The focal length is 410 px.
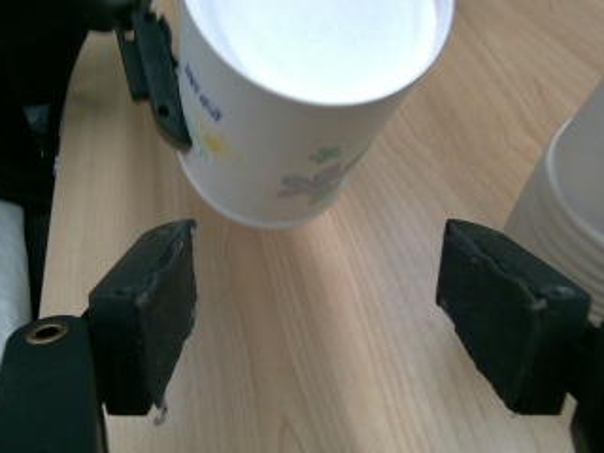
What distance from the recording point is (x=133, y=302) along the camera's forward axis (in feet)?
0.21

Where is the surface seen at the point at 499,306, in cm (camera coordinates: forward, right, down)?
(7.8, 3.7, 1.5)

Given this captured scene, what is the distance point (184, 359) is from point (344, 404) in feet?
0.28

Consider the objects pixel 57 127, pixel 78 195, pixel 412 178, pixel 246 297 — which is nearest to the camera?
pixel 246 297

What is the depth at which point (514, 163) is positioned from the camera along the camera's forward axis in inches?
10.06

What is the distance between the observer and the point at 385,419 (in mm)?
184

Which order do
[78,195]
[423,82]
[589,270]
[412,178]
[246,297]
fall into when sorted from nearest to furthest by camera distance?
[589,270], [246,297], [412,178], [78,195], [423,82]

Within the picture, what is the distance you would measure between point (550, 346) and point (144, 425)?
187 mm

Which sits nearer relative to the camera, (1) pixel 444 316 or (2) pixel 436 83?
(1) pixel 444 316

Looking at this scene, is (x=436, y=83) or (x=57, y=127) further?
(x=57, y=127)

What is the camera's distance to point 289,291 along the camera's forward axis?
8.84 inches

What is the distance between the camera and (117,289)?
66 mm

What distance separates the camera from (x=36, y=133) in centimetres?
36.6

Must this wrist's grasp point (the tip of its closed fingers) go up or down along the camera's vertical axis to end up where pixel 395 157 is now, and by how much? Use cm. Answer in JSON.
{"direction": "up", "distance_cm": 5.1}

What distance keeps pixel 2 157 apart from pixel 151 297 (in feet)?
1.17

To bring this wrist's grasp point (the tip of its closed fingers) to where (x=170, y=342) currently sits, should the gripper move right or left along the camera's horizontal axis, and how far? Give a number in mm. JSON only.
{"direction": "left", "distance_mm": 29}

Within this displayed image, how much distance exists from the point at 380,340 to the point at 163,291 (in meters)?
0.15

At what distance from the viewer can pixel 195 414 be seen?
194 millimetres

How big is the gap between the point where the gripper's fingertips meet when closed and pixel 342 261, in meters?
0.12

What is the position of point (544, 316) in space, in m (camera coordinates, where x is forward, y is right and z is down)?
(0.068, 0.039, 0.015)

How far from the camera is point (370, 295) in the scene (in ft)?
0.71

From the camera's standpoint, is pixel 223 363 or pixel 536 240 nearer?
pixel 536 240

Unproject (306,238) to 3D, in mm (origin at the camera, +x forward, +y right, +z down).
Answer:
(242, 3, 7)

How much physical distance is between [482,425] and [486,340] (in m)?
0.12

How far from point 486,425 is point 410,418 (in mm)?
31

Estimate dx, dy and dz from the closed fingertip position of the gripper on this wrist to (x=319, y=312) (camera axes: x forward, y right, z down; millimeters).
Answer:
(103, 5, 39)

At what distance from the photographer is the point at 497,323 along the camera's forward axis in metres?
0.08
